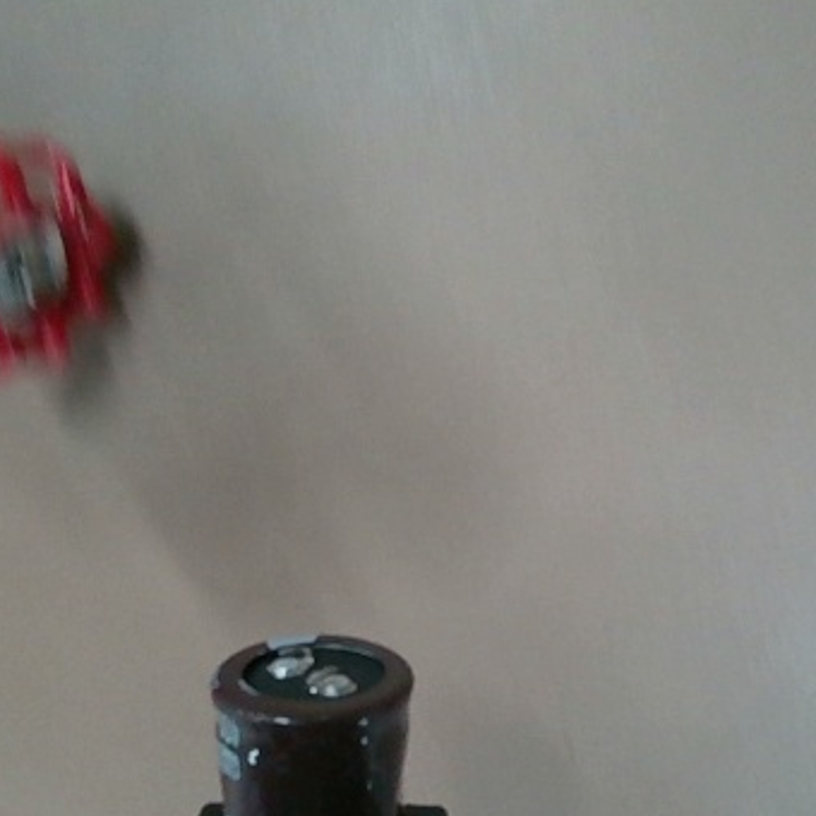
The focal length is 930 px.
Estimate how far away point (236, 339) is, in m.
0.227
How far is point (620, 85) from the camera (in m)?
0.200
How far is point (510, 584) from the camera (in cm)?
22.8
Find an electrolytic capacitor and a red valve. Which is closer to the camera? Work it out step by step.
Electrolytic capacitor: pixel (310, 709), depth ≈ 12.4 cm
Red valve: pixel (6, 248), depth ≈ 19.4 cm
Comparison: 12.4 < 19.4
Closer: electrolytic capacitor
